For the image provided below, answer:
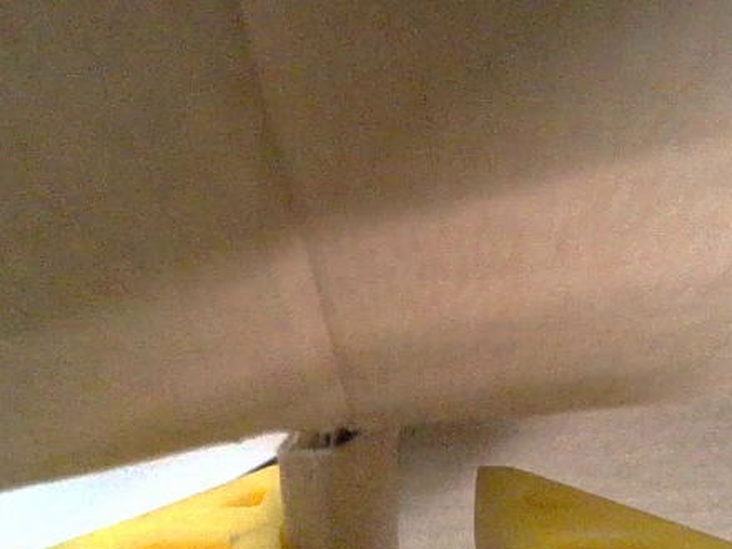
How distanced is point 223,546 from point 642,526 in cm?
4.6

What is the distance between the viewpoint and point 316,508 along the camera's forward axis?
0.069 metres

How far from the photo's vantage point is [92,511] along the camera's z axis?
4.88 inches

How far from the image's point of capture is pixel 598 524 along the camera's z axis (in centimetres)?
7.3

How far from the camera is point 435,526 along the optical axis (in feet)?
0.382

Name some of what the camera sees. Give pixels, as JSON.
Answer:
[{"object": "narrow upright cardboard wall", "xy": [340, 521]}]

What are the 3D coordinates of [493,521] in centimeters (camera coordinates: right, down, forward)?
(1.5, 3.0, 7.9)

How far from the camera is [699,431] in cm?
12.0

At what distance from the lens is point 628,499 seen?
121mm

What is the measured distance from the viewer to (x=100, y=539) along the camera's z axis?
71 millimetres

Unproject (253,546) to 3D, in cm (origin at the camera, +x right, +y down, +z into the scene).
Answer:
(-1.2, 2.8, 7.0)

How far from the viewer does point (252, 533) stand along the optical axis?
0.237 feet
